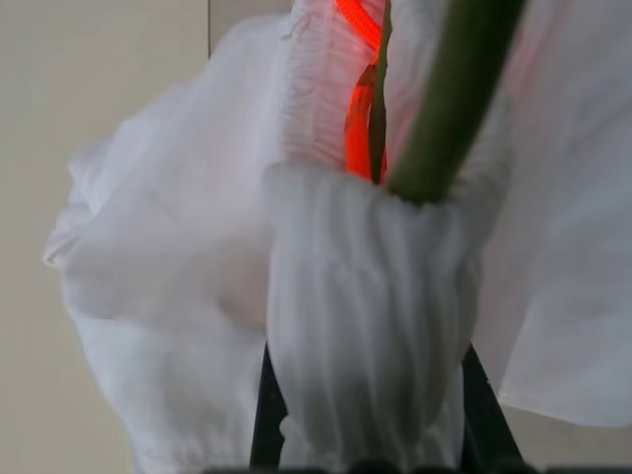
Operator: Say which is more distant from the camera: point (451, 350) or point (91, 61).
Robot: point (91, 61)
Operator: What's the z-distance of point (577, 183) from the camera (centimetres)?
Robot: 13.1
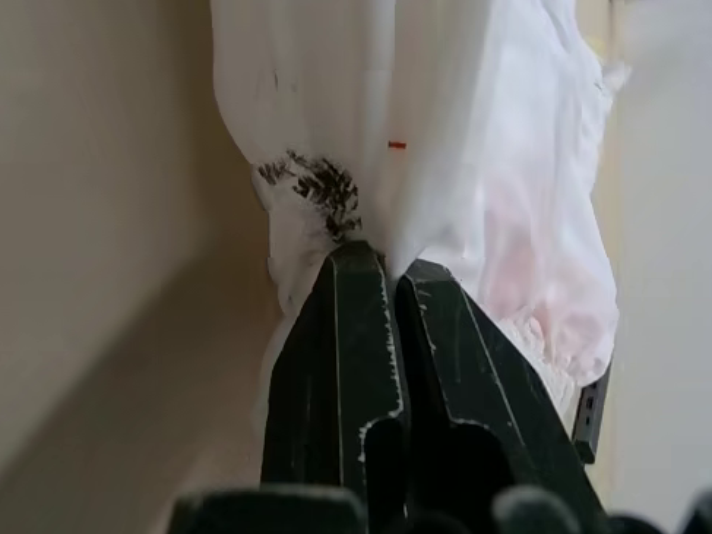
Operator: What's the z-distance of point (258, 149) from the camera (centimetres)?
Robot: 9.1
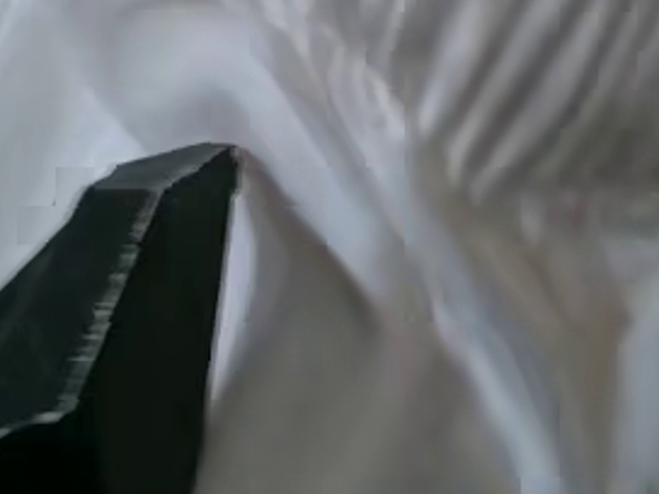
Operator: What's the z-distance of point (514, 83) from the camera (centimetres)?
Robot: 6.8
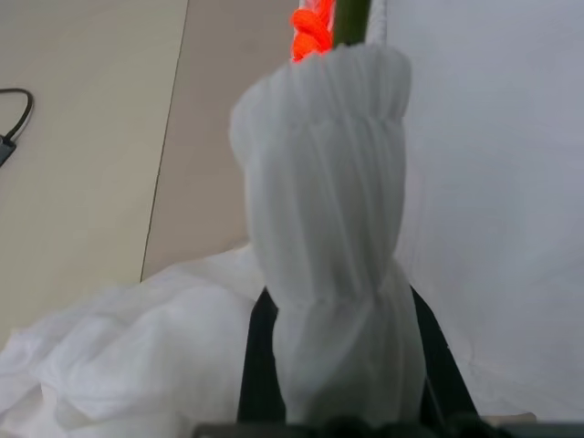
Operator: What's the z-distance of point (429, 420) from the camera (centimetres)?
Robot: 6.1
